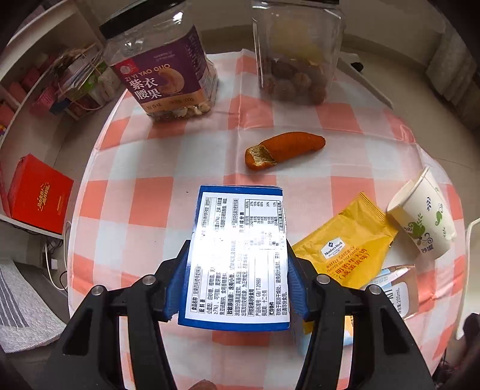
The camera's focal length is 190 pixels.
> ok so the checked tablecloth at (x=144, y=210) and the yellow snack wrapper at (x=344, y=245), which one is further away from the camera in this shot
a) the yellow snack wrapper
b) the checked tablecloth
b) the checked tablecloth
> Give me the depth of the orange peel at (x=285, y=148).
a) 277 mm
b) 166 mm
b) 166 mm
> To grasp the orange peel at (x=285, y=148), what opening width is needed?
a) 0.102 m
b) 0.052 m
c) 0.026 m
c) 0.026 m
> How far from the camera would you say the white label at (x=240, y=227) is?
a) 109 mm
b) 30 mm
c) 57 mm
a) 109 mm
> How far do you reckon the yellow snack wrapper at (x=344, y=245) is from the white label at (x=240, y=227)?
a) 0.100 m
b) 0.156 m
a) 0.100 m
